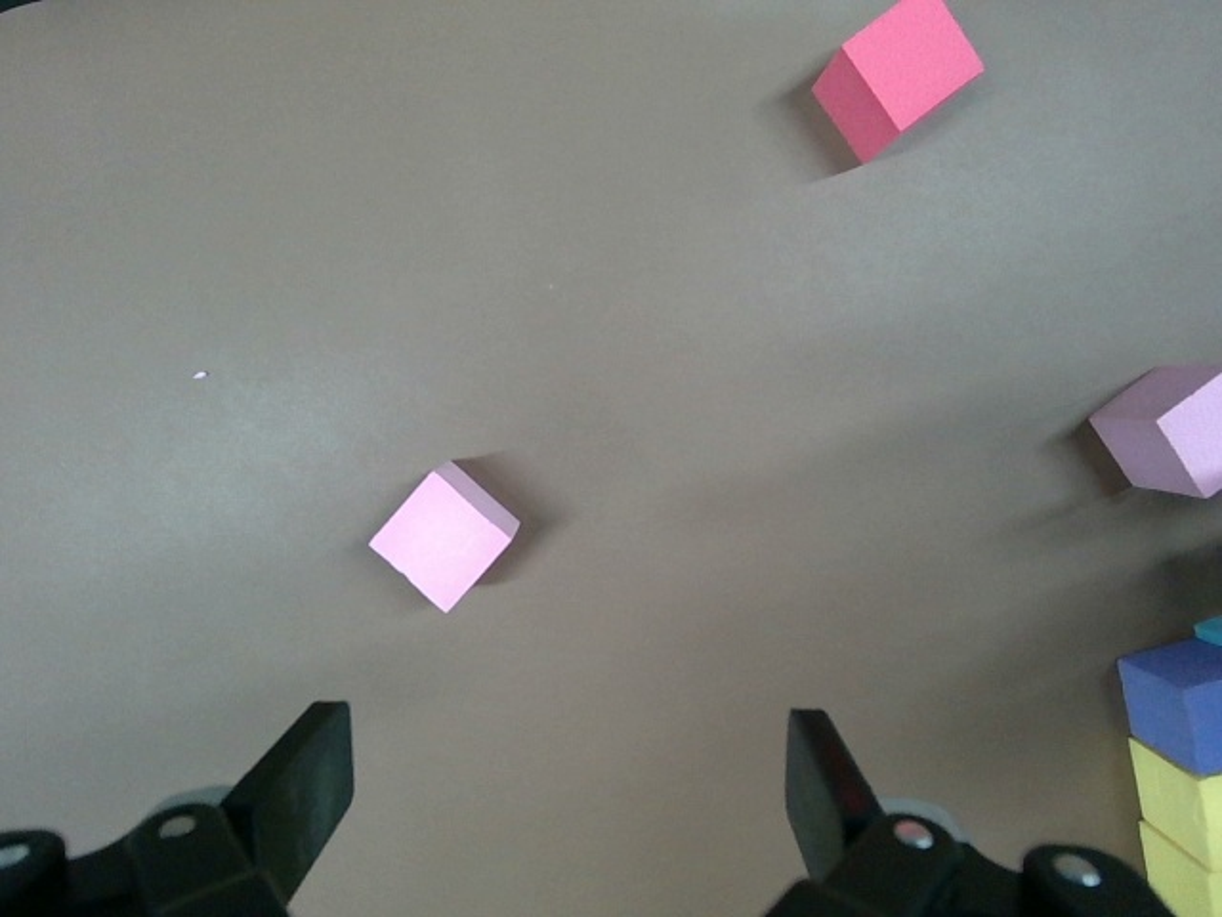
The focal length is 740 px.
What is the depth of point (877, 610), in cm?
51.0
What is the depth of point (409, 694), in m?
0.51
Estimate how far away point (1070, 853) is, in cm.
9.9
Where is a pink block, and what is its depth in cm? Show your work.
Position in the image: (445, 535)
Endpoints: (405, 498), (486, 571)
Apparent span = sqrt((486 - 405)^2 + (571 - 498)^2) = 109 px
True span: about 6.4 cm
Depth = focal length * true span / apparent span = 740 * 6.4 / 109 = 43.4 cm
